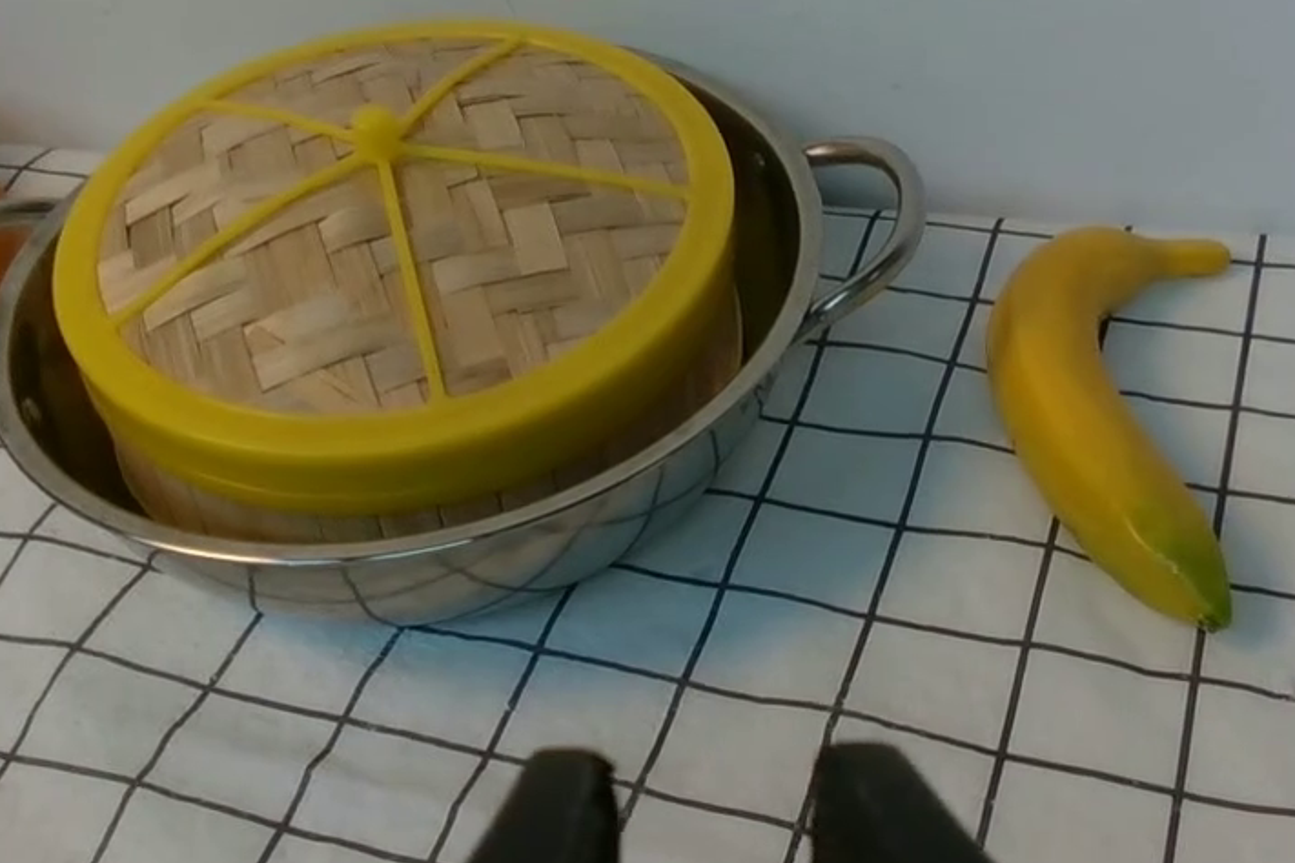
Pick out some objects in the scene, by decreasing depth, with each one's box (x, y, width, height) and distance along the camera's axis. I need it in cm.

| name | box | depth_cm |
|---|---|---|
| yellow banana | [987, 226, 244, 404] | 51.6 |
| round bamboo steamer | [53, 22, 686, 519] | 49.1 |

